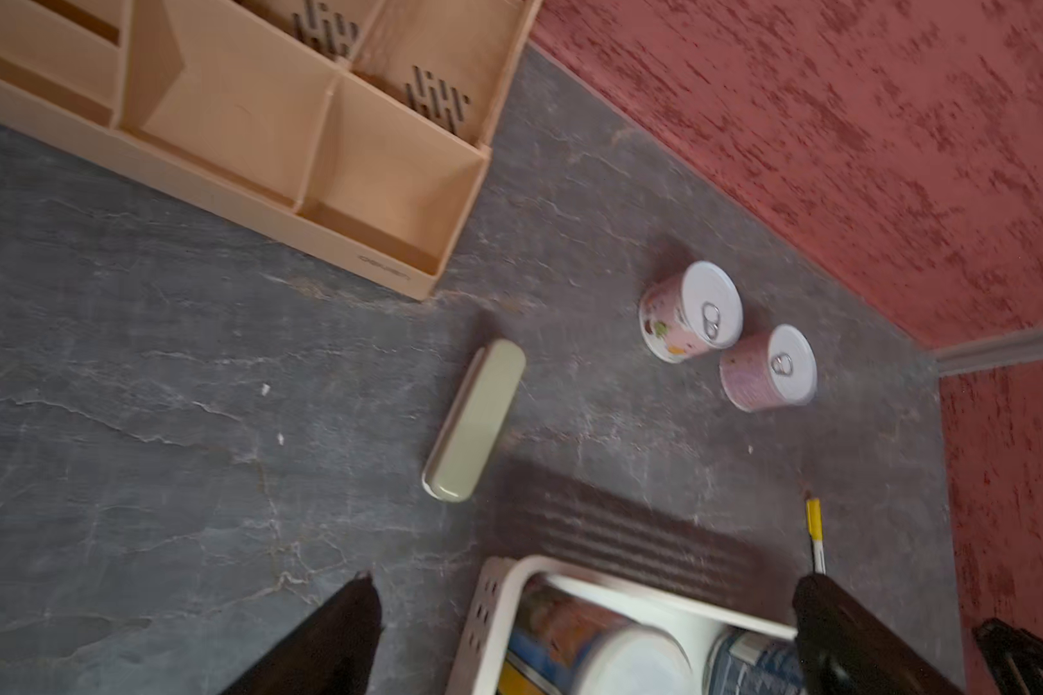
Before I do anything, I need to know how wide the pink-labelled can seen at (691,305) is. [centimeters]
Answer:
9.6 cm.
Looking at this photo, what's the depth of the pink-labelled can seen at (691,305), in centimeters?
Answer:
37.7 cm.
